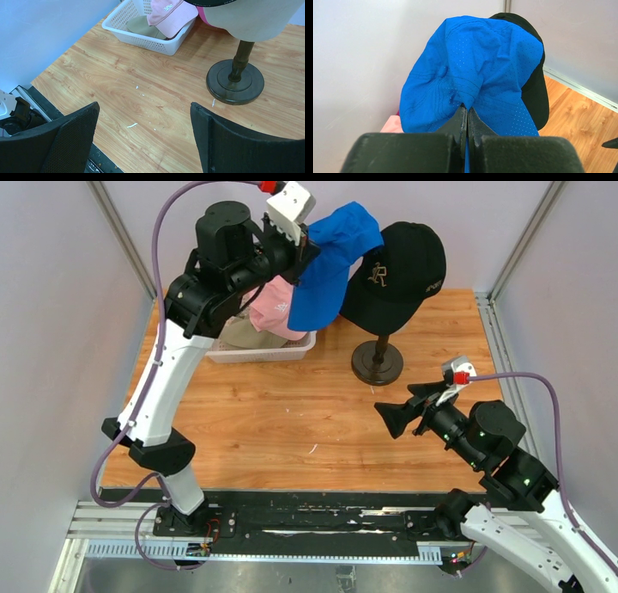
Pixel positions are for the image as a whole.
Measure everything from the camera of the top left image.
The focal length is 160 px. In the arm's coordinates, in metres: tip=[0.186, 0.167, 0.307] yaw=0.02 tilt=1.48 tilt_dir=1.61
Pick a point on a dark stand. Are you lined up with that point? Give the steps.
Dark stand: at (235, 81)
Spot straight below the gripper: (174, 160)
Error right in the image ≈ 0.192 m
Error up in the image ≈ 0.192 m
Image right, in the arm's axes = (cos(yaw), sin(yaw)) = (cos(0.02), sin(0.02)) = (1.000, 0.020)
Image up, in the arm's axes = (-sin(yaw), cos(yaw)) = (-0.020, 1.000)
Move = error right · image right + error up · image up = 0.192 · (1.000, 0.020) + 0.192 · (-0.020, 1.000) = (0.188, 0.196) m
Target = tip + move = (0.186, 0.167) + (0.188, 0.196) = (0.374, 0.363) m
Distance to move = √(0.188² + 0.196²) = 0.272 m
Lined up (within 0.02 m)? 0.272 ≥ 0.02, so no
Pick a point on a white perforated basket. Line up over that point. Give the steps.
White perforated basket: at (144, 37)
Spot straight below the gripper: (174, 160)
Error right in the image ≈ -0.067 m
Error up in the image ≈ 0.372 m
Image right, in the arm's axes = (cos(yaw), sin(yaw)) = (cos(0.02), sin(0.02)) = (1.000, 0.020)
Image up, in the arm's axes = (-sin(yaw), cos(yaw)) = (-0.020, 1.000)
Move = error right · image right + error up · image up = -0.067 · (1.000, 0.020) + 0.372 · (-0.020, 1.000) = (-0.074, 0.371) m
Target = tip + move = (0.186, 0.167) + (-0.074, 0.371) = (0.112, 0.538) m
Distance to move = √((-0.074)² + 0.371²) = 0.378 m
Already lined up (within 0.02 m)? 0.378 ≥ 0.02, so no
